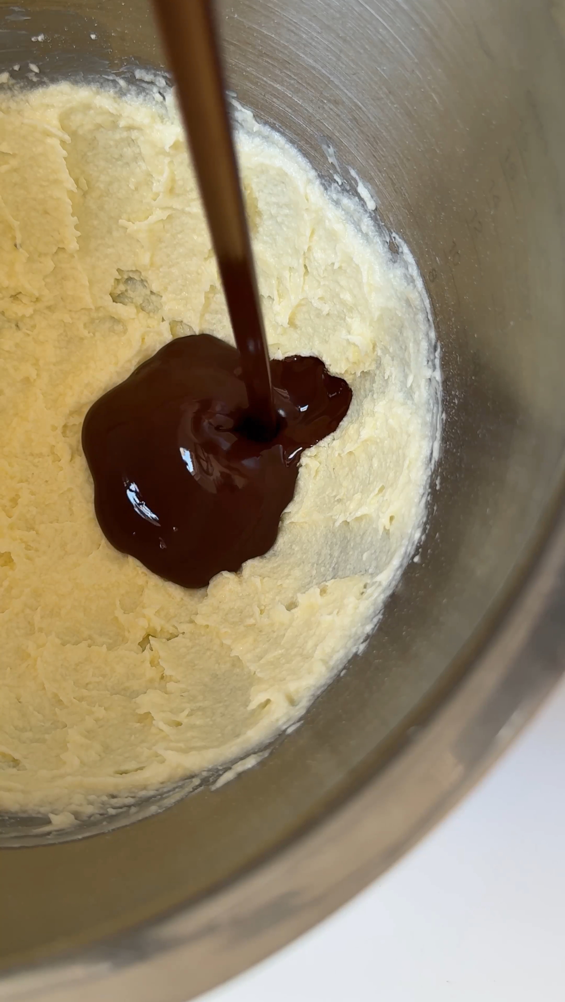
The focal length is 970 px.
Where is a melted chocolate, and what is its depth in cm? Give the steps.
Pixel: (203, 456)
Endpoints: (108, 538), (315, 358)
Apparent size = √((315 - 108)² + (538 - 358)²) = 274 px
Actual size ≈ 7.8 cm
Distance = focal length × actual size / apparent size = 970 × 7.8 / 274 = 27.6 cm
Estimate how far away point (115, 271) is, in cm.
29.5
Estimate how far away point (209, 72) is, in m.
0.197
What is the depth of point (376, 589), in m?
0.275
